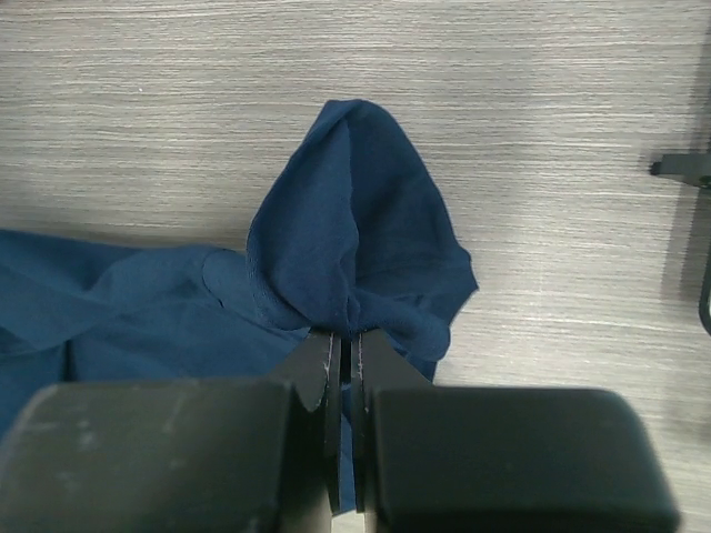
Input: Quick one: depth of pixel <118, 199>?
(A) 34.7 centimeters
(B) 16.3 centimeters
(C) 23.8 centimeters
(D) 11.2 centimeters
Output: A
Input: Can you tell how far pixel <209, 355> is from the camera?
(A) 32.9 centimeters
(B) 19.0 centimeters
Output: A
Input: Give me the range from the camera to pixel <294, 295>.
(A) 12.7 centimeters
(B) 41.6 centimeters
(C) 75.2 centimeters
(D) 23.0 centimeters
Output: A
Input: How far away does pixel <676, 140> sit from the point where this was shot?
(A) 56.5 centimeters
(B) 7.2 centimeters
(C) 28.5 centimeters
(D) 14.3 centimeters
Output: C
